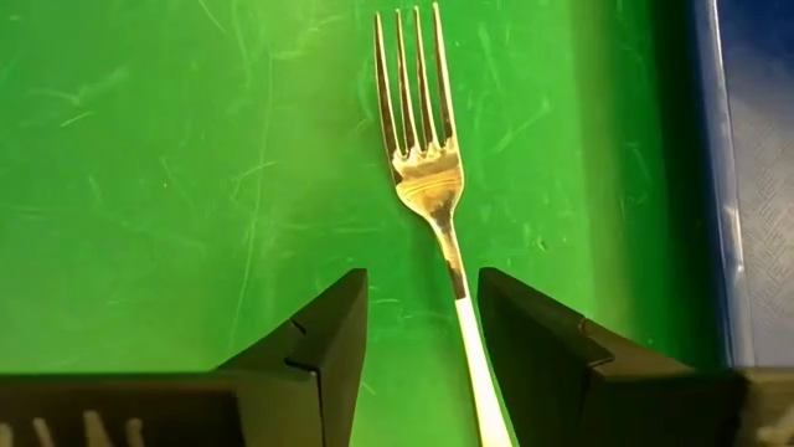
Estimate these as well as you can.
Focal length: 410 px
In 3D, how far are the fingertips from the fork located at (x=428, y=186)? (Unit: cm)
4.2
